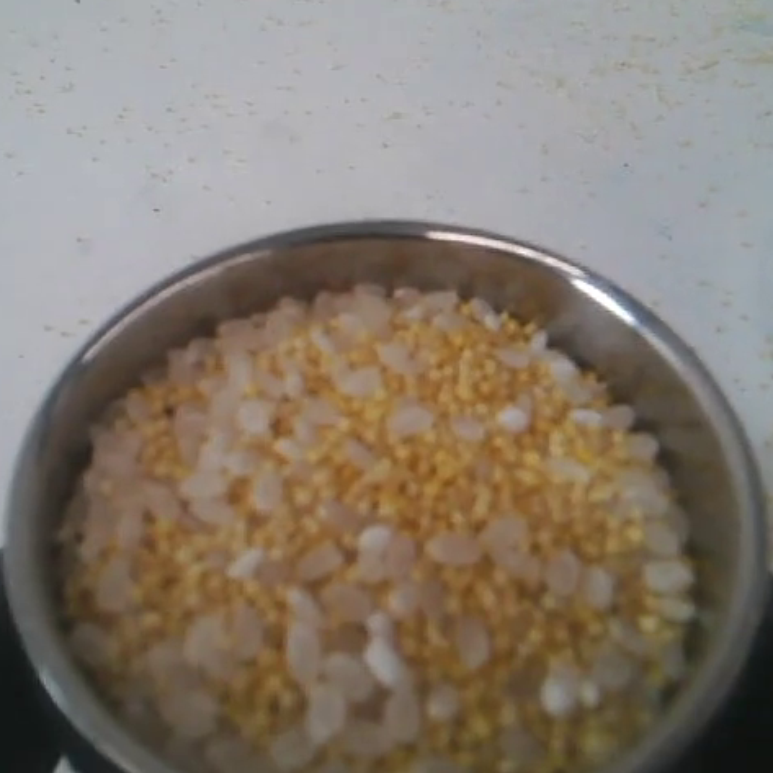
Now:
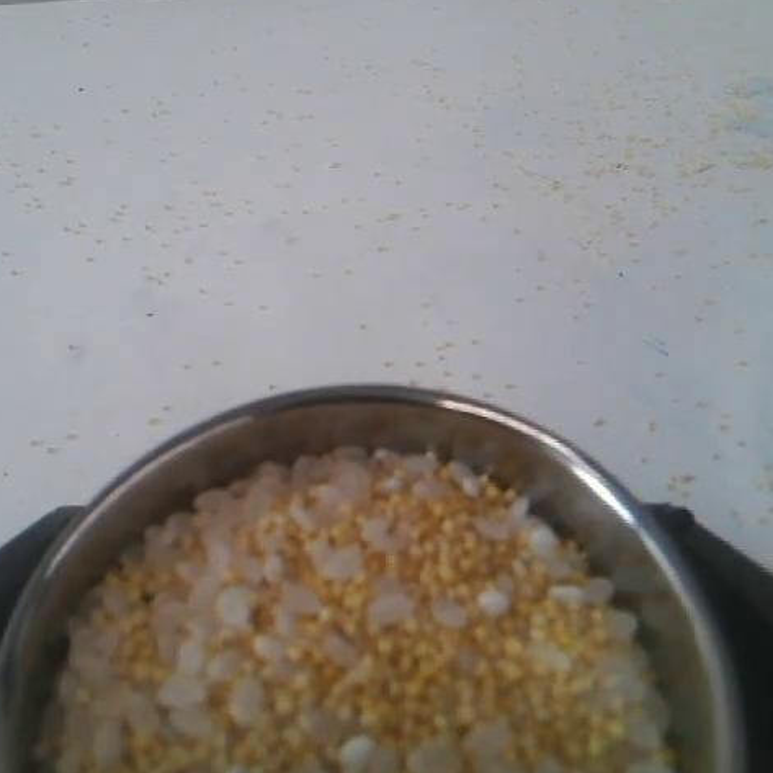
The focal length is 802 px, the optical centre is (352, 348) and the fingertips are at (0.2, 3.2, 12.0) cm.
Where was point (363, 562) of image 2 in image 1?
[383, 382]
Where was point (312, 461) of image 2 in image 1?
[333, 296]
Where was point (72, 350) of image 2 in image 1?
[80, 242]
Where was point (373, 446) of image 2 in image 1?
[393, 286]
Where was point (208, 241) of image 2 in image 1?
[211, 140]
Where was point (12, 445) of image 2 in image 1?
[25, 329]
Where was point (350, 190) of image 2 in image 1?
[352, 91]
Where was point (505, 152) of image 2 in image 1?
[508, 53]
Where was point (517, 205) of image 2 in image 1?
[521, 102]
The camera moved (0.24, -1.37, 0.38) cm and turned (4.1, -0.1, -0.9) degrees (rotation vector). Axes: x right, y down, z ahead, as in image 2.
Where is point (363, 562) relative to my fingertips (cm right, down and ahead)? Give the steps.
In image 1: (383, 382)
Lens distortion: small
Corrected for the turn = (383, 382) rotated by (-4.1, 0.1, 0.9) degrees = (384, 440)
Disparity in y = 440 − 562 = -122 px
Pixels from centre = 440 − 348 = 92 px
Depth = (focal length × move down − pixels from centre × move ahead) ÷ disparity = (802 × (-1.37) − 92 × 0.38) ÷ (-122) = (-1098.74 − 34.96) ÷ (-122) = -1133.7 ÷ (-122) = 9.3 cm
Right of the camera = (x − centre x) × depth ÷ focal length = (363 − 352) × 9.3 ÷ 802 = 0.1 cm
Down from the camera = (y − centre y) × depth ÷ focal length = (562 − 348) × 9.3 ÷ 802 = 2.5 cm
Offset = (right, down, depth) − fingertips = (0.1, 2.5, 9.3) − (0.2, 3.2, 12.0) = (-0.1, -0.7, -2.7) cm
Between the fingers? maybe
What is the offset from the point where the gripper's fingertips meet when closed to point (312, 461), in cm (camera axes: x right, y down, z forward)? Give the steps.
In image 1: (333, 296)
Lens distortion: small
Corrected for the turn = (333, 296) rotated by (-4.1, 0.1, 0.9) degrees = (335, 353)
Disparity in y = 353 − 461 = -108 px
Pixels from centre = 353 − 348 = 5 px
Depth = (focal length × move down − pixels from centre × move ahead) ÷ disparity = (802 × (-1.37) − 5 × 0.38) ÷ (-108) = (-1098.74 − 1.9) ÷ (-108) = -1100.64 ÷ (-108) = 10.2 cm
Right of the camera = (x − centre x) × depth ÷ focal length = (312 − 352) × 10.2 ÷ 802 = -0.5 cm
Down from the camera = (y − centre y) × depth ÷ focal length = (461 − 348) × 10.2 ÷ 802 = 1.4 cm
Offset = (right, down, depth) − fingertips = (-0.5, 1.4, 10.2) − (0.2, 3.2, 12.0) = (-0.7, -1.8, -1.8) cm
Between the fingers? no
